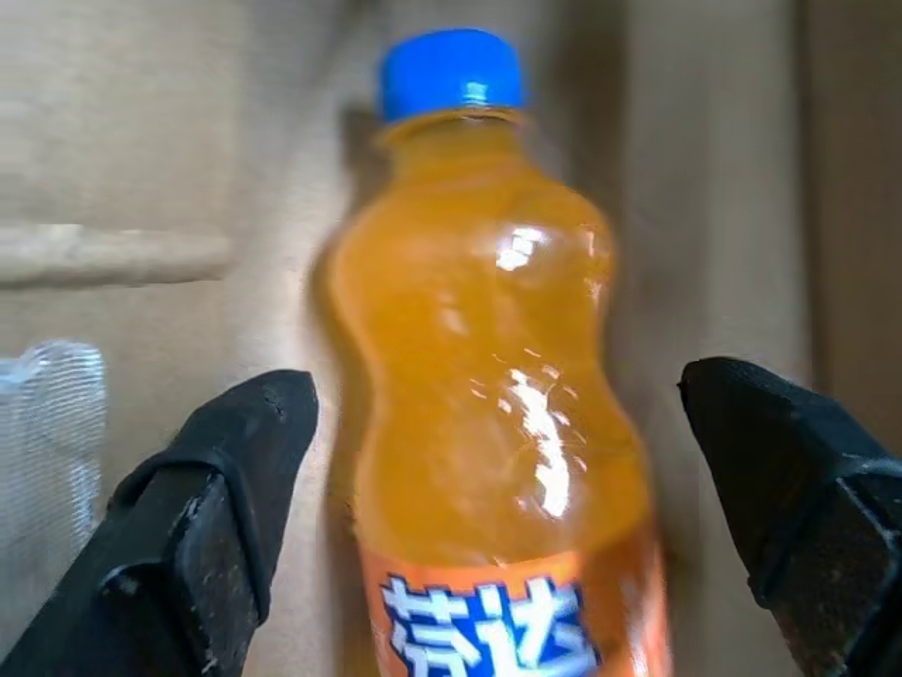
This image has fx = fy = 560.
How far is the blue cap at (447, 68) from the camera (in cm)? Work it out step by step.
Actual span ≈ 1.6 cm
Edge pixels: (443, 29), (453, 109)
Span in pixels = √((453 − 443)² + (109 − 29)²) = 81 px
Depth = focal length × actual span / span in pixels = 560 × 1.6 / 81 = 11.1 cm
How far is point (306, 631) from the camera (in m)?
0.120
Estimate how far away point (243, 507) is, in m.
0.069
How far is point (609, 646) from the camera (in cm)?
9.5
